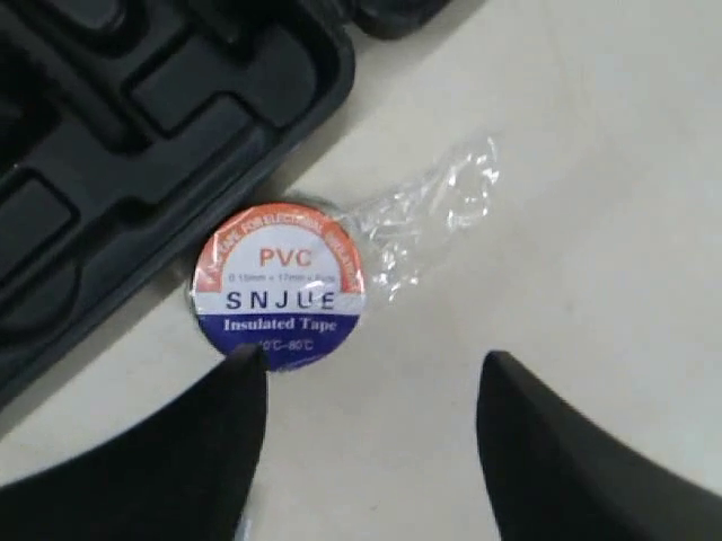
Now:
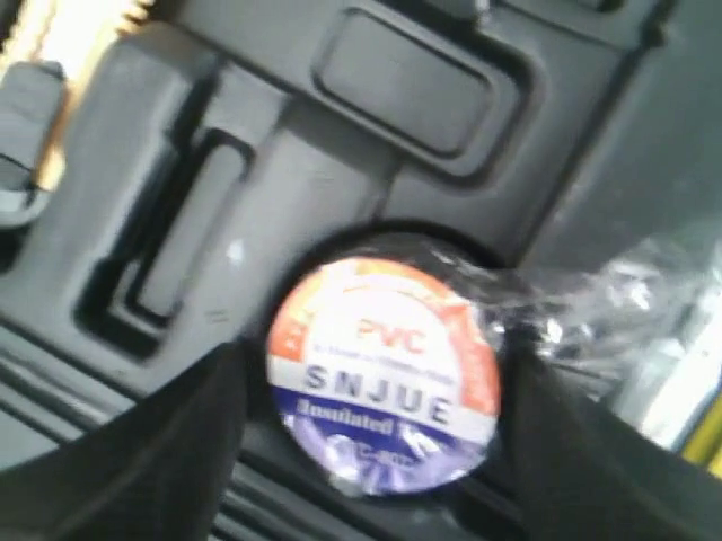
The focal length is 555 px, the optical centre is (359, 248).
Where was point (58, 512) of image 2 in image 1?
on the gripper
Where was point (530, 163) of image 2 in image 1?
out of view
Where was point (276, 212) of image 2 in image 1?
out of view
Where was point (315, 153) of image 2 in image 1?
out of view
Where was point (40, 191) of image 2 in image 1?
out of view
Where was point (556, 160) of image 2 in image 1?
out of view
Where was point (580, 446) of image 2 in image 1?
on the gripper
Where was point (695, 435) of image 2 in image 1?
out of view
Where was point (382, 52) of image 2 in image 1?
out of view
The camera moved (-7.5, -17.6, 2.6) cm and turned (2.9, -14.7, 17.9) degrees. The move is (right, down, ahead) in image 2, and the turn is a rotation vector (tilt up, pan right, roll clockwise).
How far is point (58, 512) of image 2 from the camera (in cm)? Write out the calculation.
Match in image 1: it moves with the camera, so can't triangulate
Estimated depth ≈ 5.6 cm
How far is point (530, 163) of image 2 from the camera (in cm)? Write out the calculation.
Match in image 1: out of view, so can't triangulate
Estimated depth ≈ 12.3 cm
